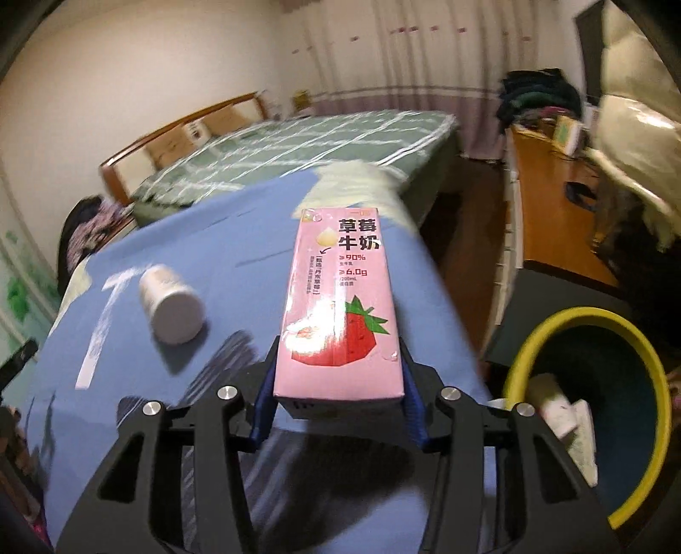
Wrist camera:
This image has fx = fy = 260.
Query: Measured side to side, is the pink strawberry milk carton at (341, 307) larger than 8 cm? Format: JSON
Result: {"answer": false}
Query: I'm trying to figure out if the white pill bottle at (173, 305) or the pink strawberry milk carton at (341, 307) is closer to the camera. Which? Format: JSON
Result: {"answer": "pink strawberry milk carton"}
